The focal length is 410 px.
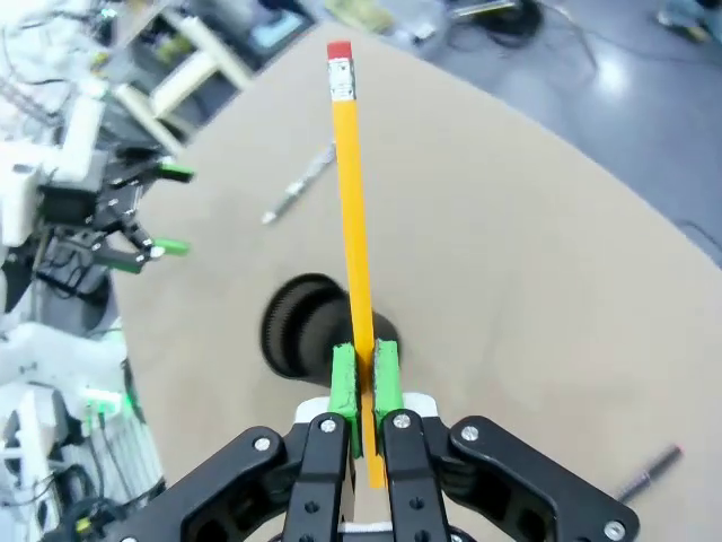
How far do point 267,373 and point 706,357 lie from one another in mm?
411

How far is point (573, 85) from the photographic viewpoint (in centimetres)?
135.8

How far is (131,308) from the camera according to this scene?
1.863 feet

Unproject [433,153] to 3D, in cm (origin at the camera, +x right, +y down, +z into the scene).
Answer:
(7.7, -13.6, 42.2)

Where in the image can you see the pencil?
[348,202]

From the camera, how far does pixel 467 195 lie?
385mm

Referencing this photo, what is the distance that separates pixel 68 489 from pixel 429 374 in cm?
93.7

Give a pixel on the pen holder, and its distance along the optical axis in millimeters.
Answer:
(295, 328), 324 millimeters

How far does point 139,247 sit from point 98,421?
53.8 cm

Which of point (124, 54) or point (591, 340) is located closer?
point (591, 340)

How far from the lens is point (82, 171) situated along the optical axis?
10.71 inches

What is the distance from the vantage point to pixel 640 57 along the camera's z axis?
126.2cm

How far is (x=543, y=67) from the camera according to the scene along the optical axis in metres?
1.450

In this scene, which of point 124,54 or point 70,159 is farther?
point 124,54

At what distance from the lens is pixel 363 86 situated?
51.0 cm

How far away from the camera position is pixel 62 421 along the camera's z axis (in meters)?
0.693

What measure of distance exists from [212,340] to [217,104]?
85.72 inches

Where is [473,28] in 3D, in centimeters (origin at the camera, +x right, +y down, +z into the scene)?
(54.0, -122.1, 168.2)

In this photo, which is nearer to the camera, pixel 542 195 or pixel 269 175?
pixel 542 195
